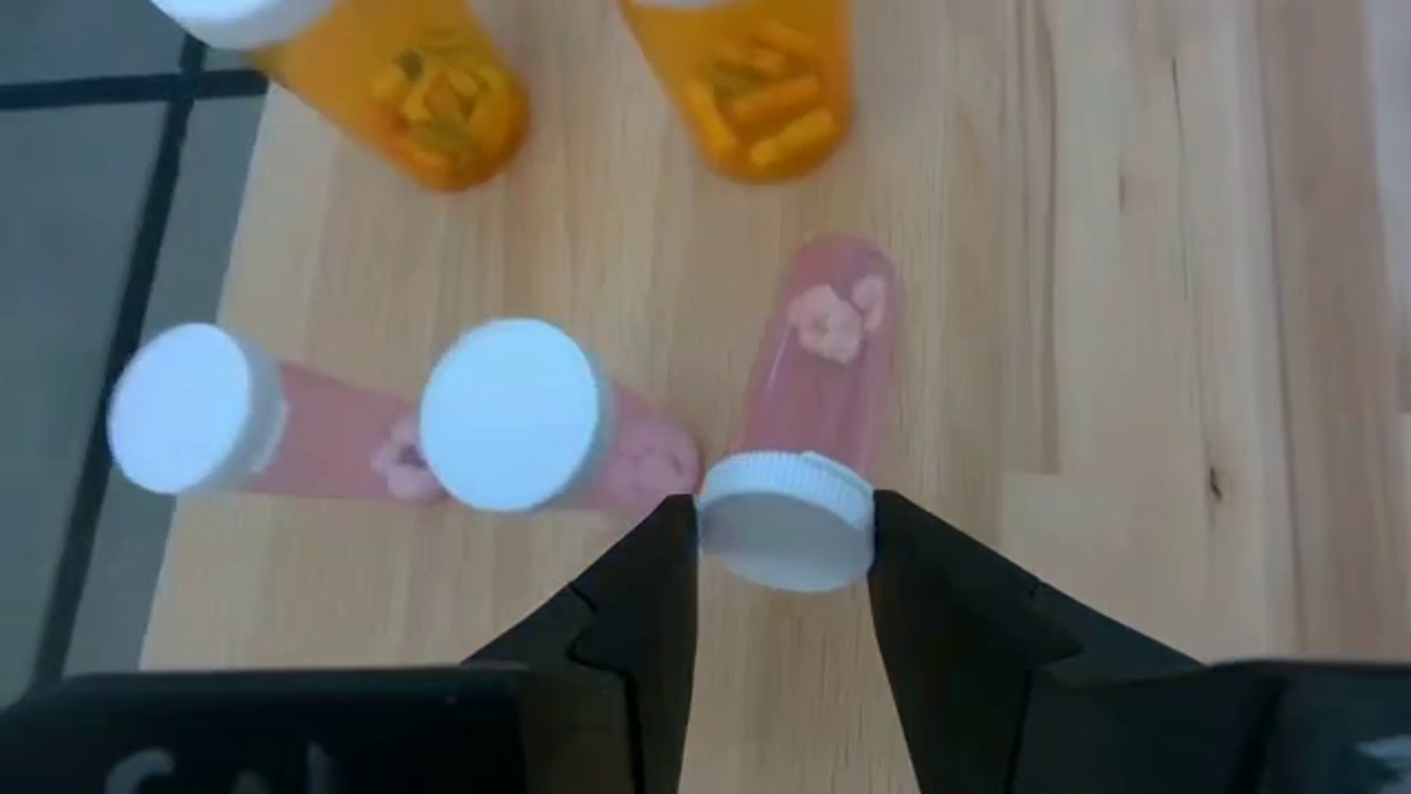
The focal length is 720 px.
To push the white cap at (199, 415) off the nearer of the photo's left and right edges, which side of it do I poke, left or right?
right
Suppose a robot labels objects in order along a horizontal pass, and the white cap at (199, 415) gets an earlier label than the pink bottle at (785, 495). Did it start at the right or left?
left
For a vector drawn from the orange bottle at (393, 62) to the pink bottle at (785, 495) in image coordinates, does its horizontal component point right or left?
right
